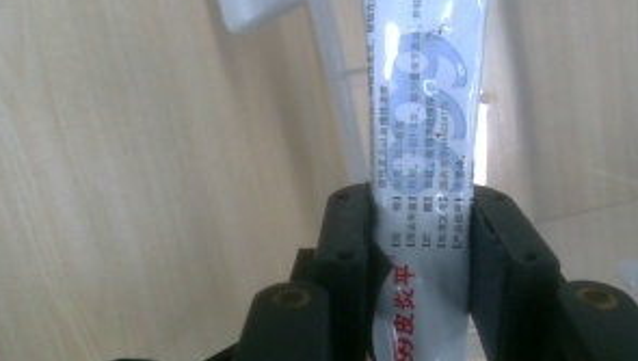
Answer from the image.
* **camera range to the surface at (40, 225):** 0.259 meters
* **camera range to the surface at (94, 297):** 0.266 meters
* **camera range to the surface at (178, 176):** 0.253 meters
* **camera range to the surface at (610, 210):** 0.249 meters
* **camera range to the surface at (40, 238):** 0.261 meters
